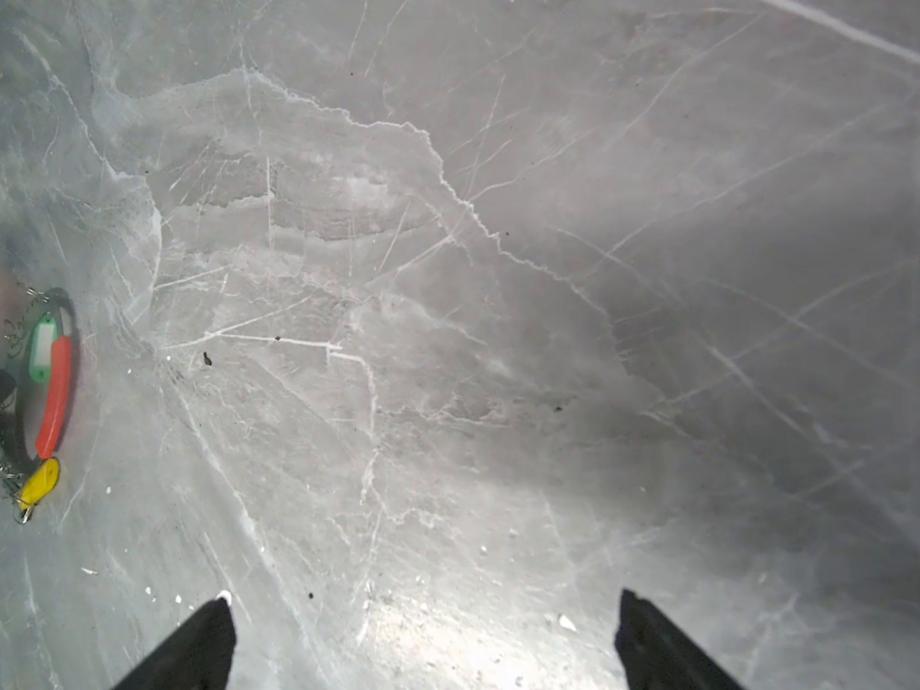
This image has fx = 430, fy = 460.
<question>If you cropped rows off the top of the photo one at a time, which of the green key tag @ (44, 334) or the yellow tag @ (44, 479) would disappear first?</question>
<answer>The green key tag</answer>
<question>For a loop over y counting down from height-1 in top-left-origin pixel coordinates, which is reached first, the green key tag @ (44, 334) or the yellow tag @ (44, 479)?</question>
<answer>The yellow tag</answer>
